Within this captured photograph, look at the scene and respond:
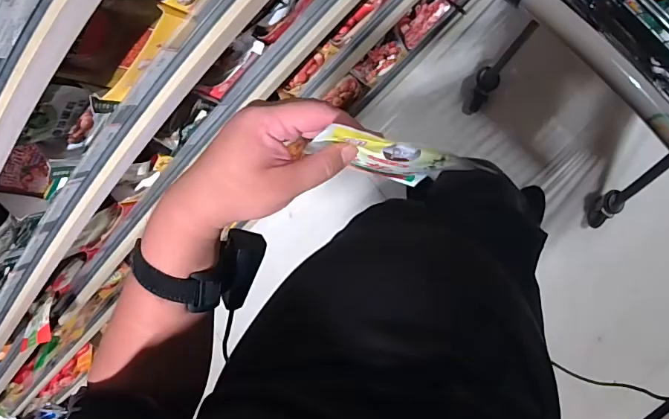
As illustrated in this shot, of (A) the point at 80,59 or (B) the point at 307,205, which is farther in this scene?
(B) the point at 307,205

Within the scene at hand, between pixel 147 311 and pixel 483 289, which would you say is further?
pixel 483 289

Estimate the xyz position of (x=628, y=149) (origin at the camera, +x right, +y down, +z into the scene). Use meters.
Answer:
(0.899, -0.159, 1.166)

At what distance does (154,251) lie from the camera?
0.32 m

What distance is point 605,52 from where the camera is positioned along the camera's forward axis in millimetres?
297

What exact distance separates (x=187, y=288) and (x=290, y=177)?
0.391 feet

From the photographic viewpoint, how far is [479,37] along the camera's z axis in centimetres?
120.5

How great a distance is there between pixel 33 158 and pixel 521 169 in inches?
48.05

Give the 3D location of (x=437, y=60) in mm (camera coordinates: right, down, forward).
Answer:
(303, -414, 1228)

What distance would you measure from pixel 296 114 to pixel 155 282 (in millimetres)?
162

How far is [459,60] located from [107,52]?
1.02m

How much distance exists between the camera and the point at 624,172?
3.812 ft

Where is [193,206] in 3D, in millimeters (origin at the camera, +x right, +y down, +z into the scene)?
(-97, -2, 307)

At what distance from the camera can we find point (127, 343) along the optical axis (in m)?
0.33

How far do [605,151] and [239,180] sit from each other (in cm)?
129.6

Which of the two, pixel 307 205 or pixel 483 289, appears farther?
pixel 307 205

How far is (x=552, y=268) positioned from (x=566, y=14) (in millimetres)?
1121

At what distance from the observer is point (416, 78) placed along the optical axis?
128.5 cm

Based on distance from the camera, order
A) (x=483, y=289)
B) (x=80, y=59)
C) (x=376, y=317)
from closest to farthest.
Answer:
(x=376, y=317) → (x=483, y=289) → (x=80, y=59)

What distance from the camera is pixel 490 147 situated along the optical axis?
1282 mm

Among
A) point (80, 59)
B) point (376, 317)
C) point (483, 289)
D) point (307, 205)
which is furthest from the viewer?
point (307, 205)

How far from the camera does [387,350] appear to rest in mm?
293

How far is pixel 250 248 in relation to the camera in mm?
380
